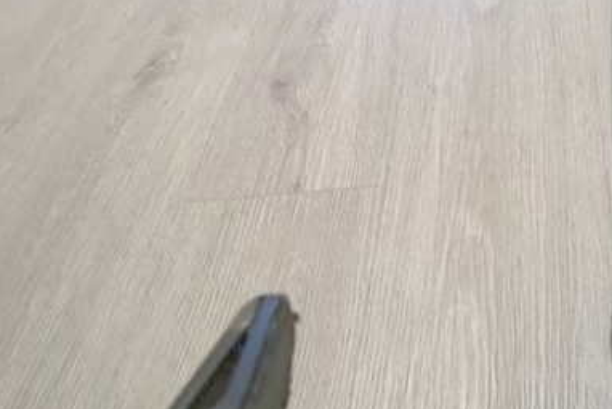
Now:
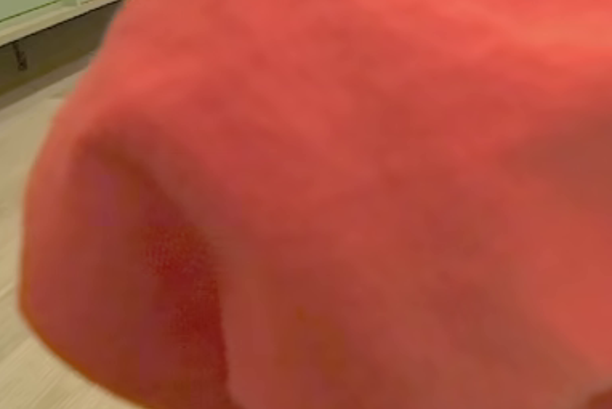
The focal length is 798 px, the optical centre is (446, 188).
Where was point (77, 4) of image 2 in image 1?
out of view
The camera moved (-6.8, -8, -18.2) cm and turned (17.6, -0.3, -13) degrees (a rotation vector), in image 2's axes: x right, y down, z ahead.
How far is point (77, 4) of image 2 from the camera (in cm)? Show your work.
In image 1: out of view, so can't triangulate
Depth by eye ≈ 182.6 cm
